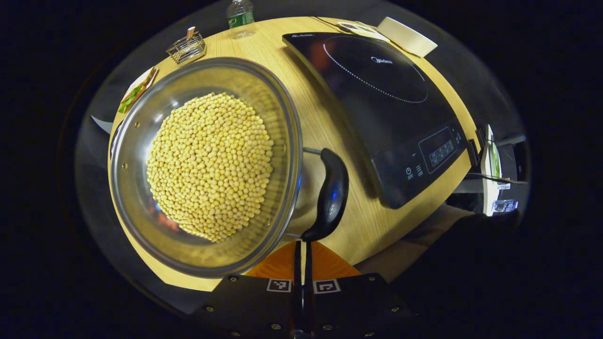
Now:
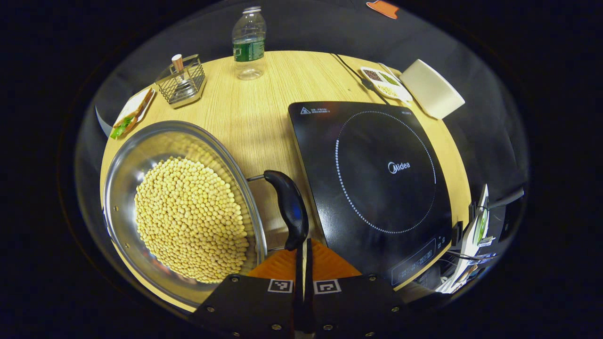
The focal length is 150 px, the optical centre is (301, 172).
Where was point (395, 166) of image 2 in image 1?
[378, 60]
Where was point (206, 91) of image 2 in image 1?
[208, 50]
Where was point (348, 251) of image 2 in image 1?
[360, 105]
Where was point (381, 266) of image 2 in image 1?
[403, 131]
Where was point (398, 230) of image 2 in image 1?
[401, 99]
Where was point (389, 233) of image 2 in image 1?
[394, 99]
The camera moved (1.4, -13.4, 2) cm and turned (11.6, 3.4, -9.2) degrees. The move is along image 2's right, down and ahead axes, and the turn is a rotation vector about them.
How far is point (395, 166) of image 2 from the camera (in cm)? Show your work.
Match in image 1: (378, 60)
Lens distortion: too large to triangulate
Estimated depth ≈ 17.2 cm
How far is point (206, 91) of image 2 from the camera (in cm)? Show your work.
Match in image 1: (208, 50)
Lens distortion: too large to triangulate
Estimated depth ≈ 22.9 cm
